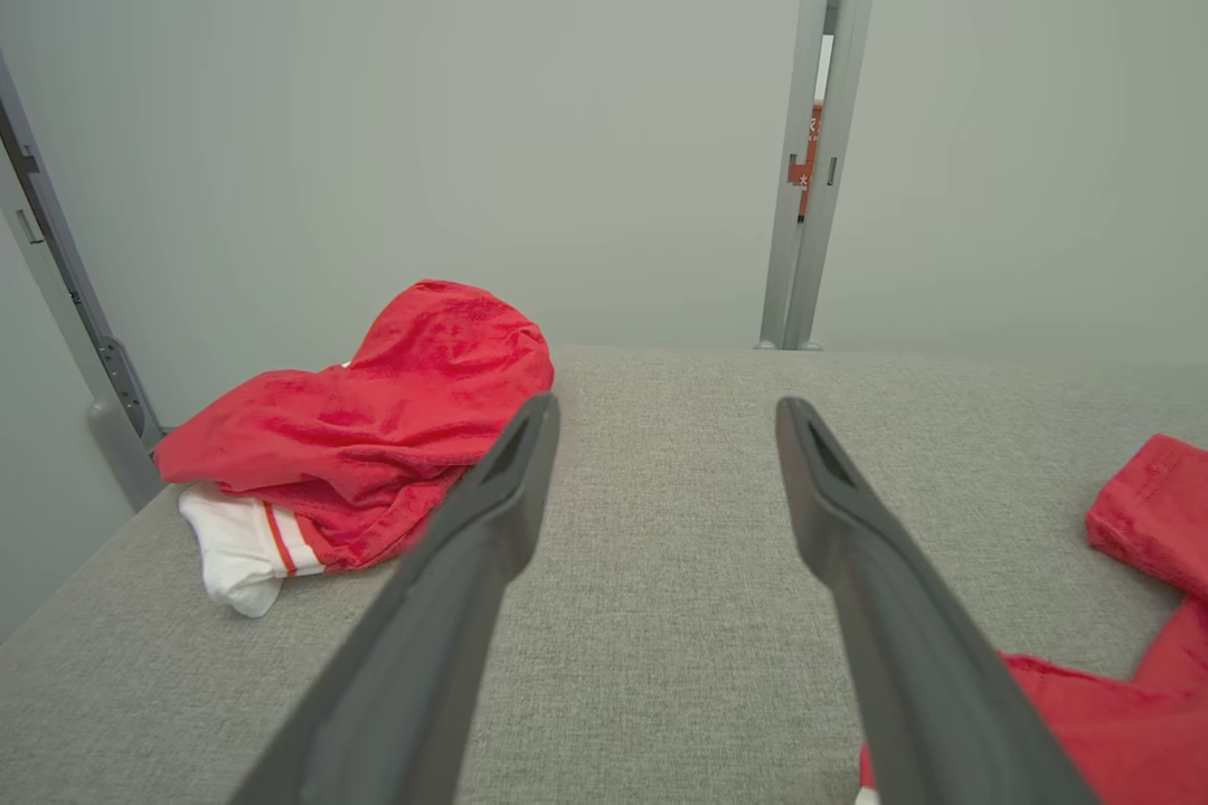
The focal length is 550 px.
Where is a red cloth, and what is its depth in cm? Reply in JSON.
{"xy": [319, 437], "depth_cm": 29.3}
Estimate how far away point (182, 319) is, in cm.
78.1
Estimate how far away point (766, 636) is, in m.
0.23
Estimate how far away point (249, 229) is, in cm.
72.5
